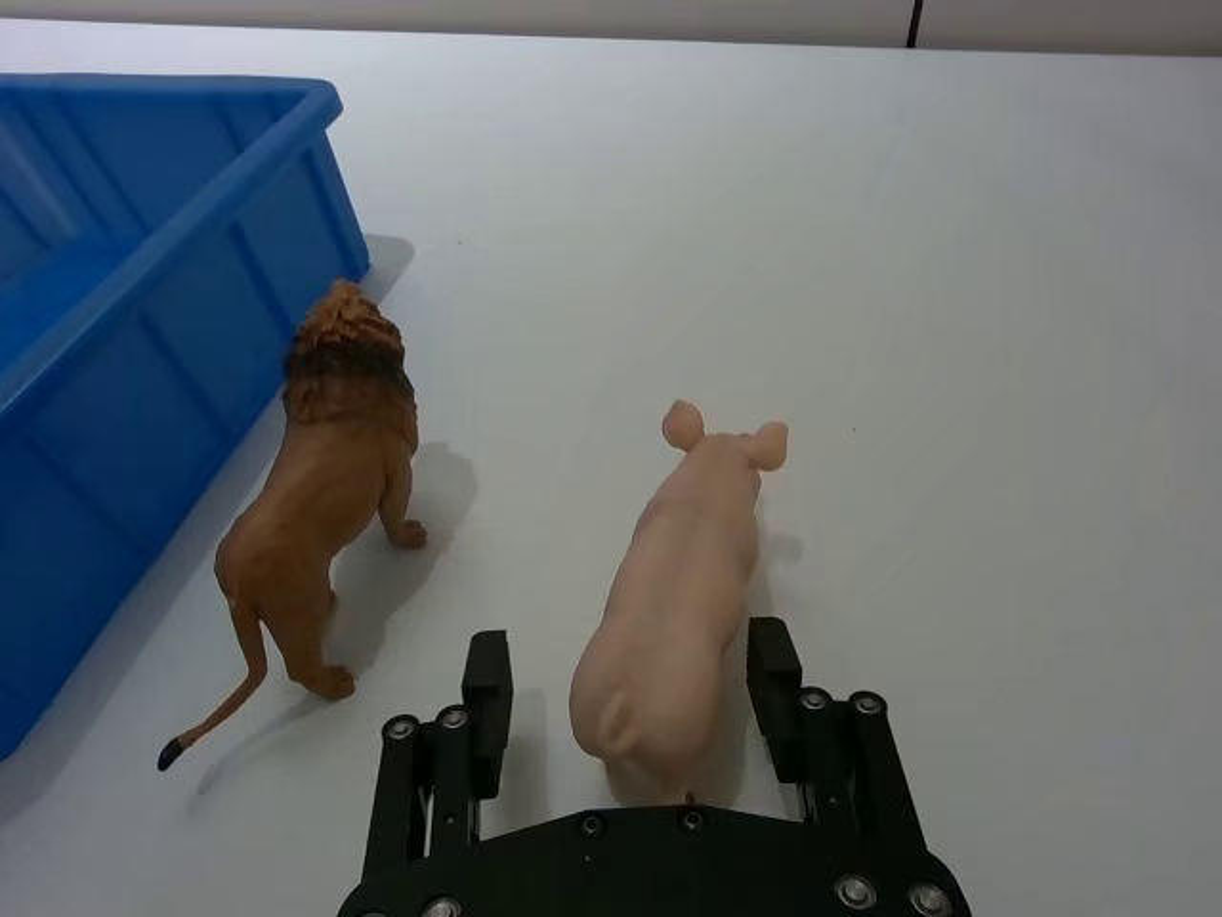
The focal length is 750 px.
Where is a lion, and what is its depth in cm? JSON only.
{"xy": [335, 488], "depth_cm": 18.1}
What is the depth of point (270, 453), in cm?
25.4
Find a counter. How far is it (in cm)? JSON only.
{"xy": [993, 251], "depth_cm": 29.3}
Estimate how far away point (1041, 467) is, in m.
0.23
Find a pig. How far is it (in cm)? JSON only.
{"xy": [688, 554], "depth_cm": 16.5}
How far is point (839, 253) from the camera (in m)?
0.30
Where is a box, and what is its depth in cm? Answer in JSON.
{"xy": [182, 287], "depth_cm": 21.8}
